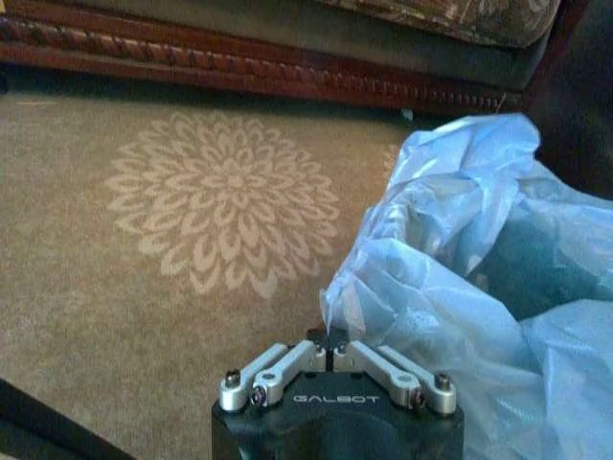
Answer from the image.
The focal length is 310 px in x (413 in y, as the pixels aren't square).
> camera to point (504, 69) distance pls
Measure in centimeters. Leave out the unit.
102.4
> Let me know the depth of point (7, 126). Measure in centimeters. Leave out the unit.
54.3
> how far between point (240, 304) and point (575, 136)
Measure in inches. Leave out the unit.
22.6
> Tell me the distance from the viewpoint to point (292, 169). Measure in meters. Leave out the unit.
0.721
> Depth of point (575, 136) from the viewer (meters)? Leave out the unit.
0.508
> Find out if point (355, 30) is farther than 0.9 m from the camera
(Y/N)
N.
